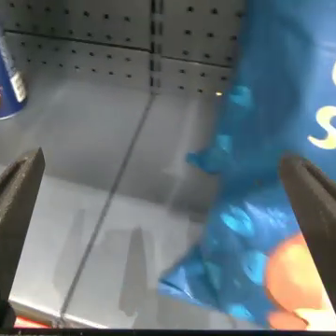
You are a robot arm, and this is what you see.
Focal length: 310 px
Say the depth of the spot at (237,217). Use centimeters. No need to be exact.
The depth is 20 cm.
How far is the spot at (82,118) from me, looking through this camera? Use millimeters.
Maybe 385 mm.
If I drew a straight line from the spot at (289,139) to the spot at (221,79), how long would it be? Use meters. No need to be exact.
About 0.22 m, straight-line.
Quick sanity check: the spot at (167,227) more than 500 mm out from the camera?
No
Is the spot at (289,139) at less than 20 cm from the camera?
Yes
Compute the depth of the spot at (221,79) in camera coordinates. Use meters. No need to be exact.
I'd say 0.37 m.
